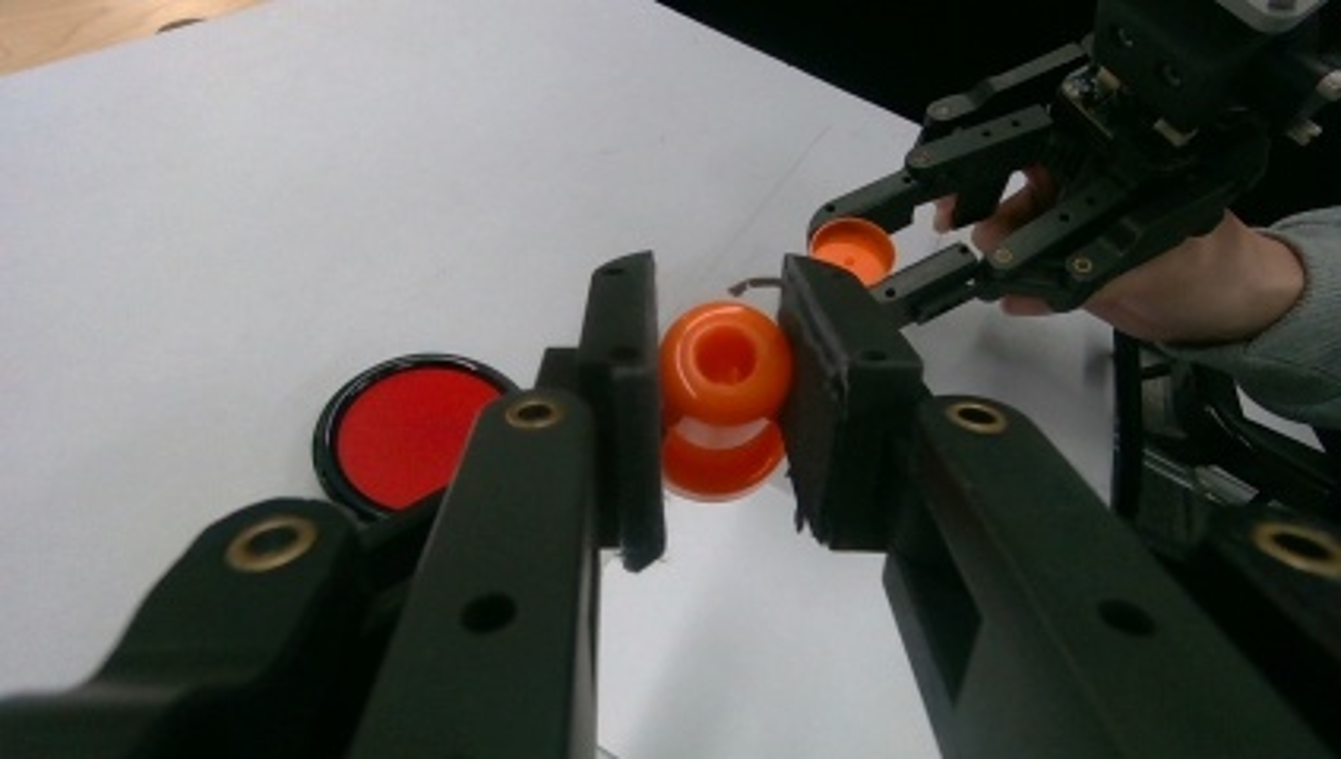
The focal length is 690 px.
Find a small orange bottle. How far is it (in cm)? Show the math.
Position in the image: (722, 343)
Edge pixels: (724, 302), (724, 498)
Apparent span = 498 − 302 = 196 px
Physical span ≈ 3.0 cm
Distance from the camera = focal length × physical span / apparent span = 690 × 3.0 / 196 = 10.6 cm
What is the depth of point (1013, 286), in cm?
21.1
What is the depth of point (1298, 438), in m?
0.80
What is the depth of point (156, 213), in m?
0.26
